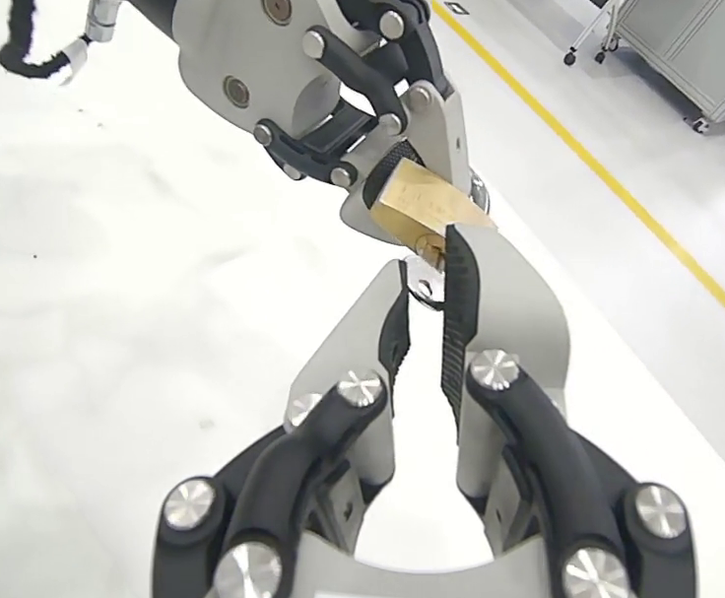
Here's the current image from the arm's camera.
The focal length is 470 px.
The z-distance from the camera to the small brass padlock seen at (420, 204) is 180 mm.
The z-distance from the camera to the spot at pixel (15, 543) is 259 mm.
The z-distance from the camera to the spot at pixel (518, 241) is 475 mm.
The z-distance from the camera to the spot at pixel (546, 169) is 1893 mm.
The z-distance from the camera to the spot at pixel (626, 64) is 2795 mm.
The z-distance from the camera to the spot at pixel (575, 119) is 2193 mm.
